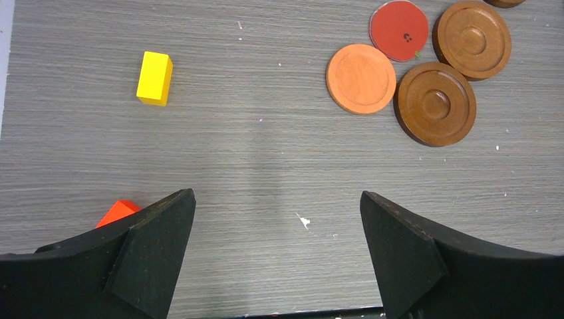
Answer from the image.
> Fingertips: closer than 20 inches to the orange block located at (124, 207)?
yes
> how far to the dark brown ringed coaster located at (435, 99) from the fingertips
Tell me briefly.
My estimate: 12.2 inches.
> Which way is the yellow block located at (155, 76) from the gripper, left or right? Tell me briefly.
Should be left.
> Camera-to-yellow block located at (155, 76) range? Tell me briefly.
Somewhere near 11.8 inches.
